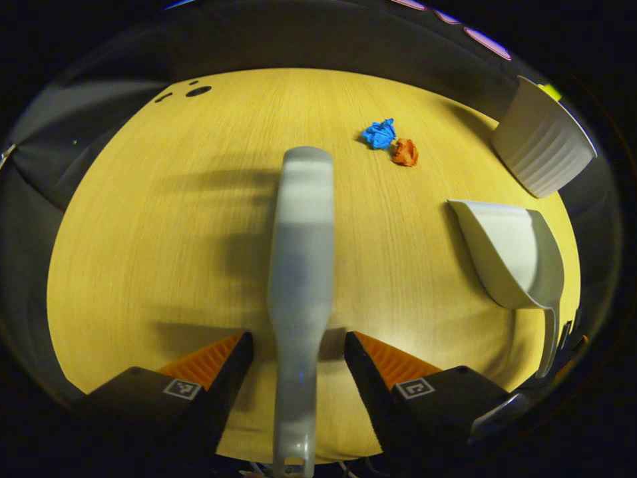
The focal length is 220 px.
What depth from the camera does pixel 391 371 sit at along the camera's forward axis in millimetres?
83

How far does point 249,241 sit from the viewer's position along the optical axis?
162 mm

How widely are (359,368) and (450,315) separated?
108mm

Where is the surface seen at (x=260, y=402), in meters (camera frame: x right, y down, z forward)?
(-0.039, 0.144, 0.114)

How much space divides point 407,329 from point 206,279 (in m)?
0.167

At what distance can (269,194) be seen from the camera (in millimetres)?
180

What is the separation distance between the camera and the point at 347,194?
187 mm

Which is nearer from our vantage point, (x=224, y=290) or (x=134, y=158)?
(x=224, y=290)

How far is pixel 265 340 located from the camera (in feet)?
0.443

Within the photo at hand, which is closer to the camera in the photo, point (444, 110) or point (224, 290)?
point (224, 290)

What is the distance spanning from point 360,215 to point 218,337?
16.1 centimetres

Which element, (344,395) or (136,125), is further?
(136,125)

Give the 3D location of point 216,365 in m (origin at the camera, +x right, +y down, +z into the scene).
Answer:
(-0.052, 0.076, 0.084)

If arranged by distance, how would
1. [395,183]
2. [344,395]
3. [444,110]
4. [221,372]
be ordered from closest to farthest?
[221,372], [344,395], [395,183], [444,110]

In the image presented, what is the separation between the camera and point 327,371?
0.130 metres

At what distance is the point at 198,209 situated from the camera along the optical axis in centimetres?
16.8

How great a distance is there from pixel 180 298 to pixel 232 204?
0.102m

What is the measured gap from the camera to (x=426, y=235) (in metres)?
0.180

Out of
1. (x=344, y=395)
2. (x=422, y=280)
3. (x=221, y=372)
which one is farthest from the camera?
(x=422, y=280)

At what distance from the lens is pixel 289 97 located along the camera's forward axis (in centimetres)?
24.7

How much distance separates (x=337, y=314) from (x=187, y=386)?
4.50 inches

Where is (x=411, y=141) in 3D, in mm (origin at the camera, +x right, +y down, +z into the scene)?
(108, -124, 202)

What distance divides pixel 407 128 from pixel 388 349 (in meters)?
0.294
